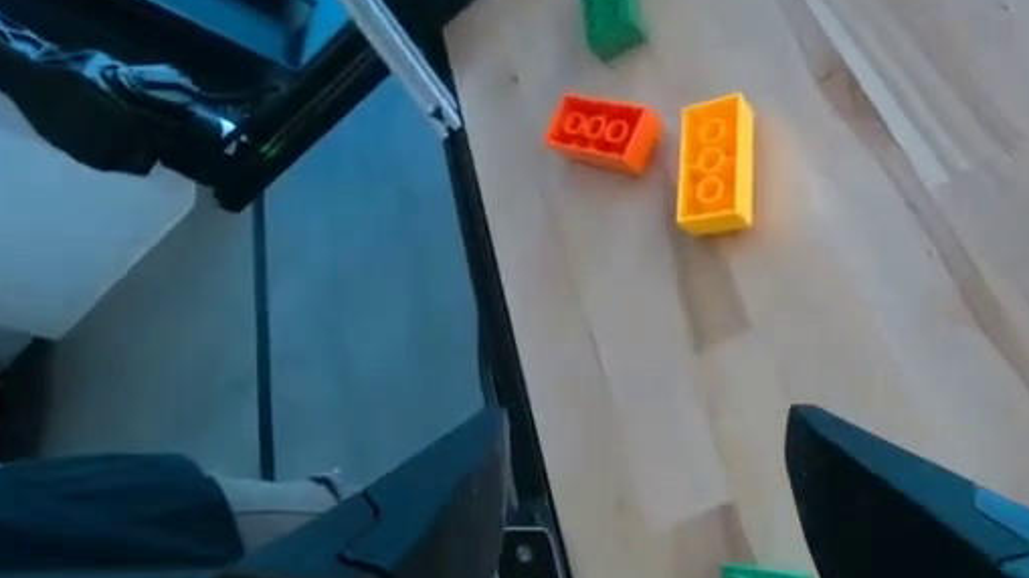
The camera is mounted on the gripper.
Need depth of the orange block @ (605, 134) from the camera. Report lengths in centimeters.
Approximately 37.1 centimeters.

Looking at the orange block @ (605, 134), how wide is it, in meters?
0.038 meters

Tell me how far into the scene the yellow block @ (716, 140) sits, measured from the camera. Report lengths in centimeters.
The yellow block @ (716, 140) sits about 32.9 centimeters away.

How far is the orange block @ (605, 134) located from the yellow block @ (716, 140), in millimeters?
Looks like 71 millimeters.

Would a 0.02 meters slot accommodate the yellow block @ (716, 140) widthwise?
no

